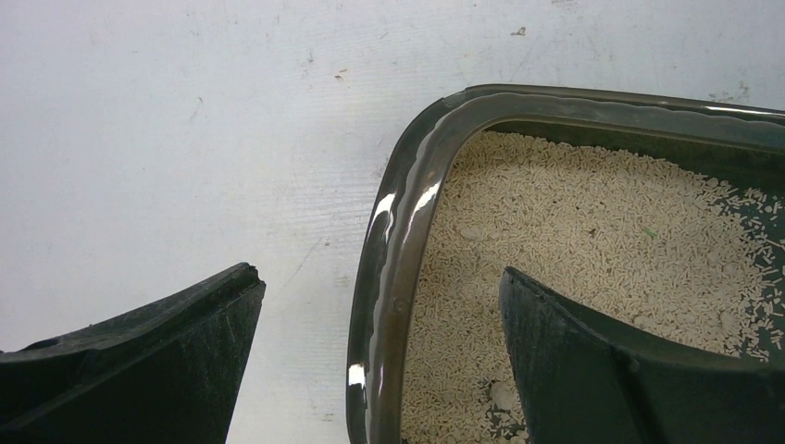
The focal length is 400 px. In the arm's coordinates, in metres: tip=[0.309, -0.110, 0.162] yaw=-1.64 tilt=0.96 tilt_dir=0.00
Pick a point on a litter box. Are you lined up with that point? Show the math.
Litter box: at (717, 138)
Going straight down, the gripper lands at: (388, 268)
Error right in the picture ≈ 0.158 m
Error up in the picture ≈ 0.064 m
Picture right, in the arm's axes = (cos(yaw), sin(yaw)) = (cos(-1.64), sin(-1.64)) = (-0.069, -0.998)
Picture up, in the arm's axes = (-sin(yaw), cos(yaw)) = (0.998, -0.069)
Move = error right × picture right + error up × picture up = 0.158 × (-0.069, -0.998) + 0.064 × (0.998, -0.069) = (0.053, -0.162) m
Target = tip + move = (0.309, -0.110) + (0.053, -0.162) = (0.362, -0.272) m
Distance to move = √(0.053² + (-0.162)²) = 0.170 m
Lined up (within 0.02 m)? 0.170 ≥ 0.02, so no
